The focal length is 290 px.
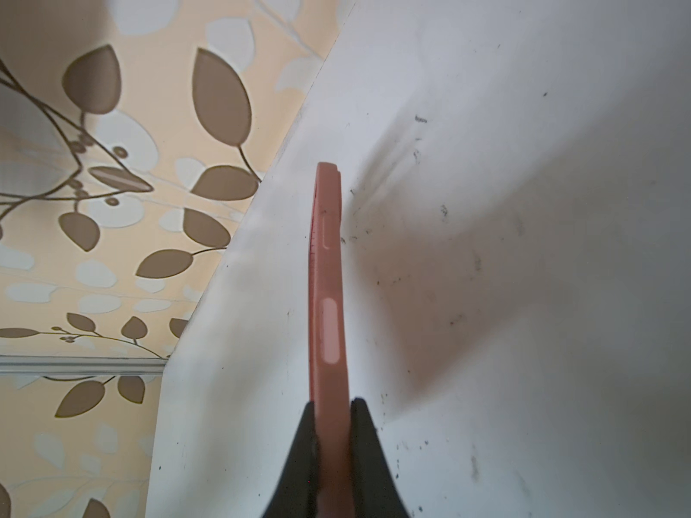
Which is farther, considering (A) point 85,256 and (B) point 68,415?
(B) point 68,415

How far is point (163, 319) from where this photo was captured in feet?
2.259

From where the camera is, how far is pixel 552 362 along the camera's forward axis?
11.2cm

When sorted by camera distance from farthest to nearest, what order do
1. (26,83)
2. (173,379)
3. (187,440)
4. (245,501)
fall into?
1. (173,379)
2. (187,440)
3. (26,83)
4. (245,501)

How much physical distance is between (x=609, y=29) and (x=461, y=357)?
0.461 feet

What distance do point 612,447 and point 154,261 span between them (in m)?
0.637

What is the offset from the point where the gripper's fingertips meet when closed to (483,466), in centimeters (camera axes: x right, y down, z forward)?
(6.1, 3.3, 2.9)

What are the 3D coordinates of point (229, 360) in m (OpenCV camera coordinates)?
(-0.157, 0.128, 0.389)

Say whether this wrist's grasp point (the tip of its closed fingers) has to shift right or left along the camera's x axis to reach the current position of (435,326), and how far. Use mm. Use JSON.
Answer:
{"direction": "right", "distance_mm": 50}

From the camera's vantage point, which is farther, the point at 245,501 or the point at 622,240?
the point at 245,501

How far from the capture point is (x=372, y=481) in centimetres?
6.3

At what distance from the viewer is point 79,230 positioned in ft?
1.483

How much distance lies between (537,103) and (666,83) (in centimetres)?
4.0

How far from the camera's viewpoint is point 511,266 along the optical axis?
0.130m

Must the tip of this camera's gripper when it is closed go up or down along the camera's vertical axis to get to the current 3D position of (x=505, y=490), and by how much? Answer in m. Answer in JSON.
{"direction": "down", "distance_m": 0.036}

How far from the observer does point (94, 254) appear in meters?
0.494

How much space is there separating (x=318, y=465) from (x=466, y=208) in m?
0.127

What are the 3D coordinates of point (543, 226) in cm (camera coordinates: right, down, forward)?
(8.2, -1.3, 12.3)

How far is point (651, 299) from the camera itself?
9.5cm

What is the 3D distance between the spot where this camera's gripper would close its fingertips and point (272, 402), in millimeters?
205

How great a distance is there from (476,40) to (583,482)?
0.199 meters

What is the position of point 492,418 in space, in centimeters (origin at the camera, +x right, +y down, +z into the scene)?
(6.1, 6.2, 12.5)

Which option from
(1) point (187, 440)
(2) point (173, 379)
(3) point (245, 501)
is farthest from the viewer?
(2) point (173, 379)

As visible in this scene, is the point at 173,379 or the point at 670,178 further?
the point at 173,379

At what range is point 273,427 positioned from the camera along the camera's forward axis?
0.864 feet

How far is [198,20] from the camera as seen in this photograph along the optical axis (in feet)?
0.990

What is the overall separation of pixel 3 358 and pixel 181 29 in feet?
2.726
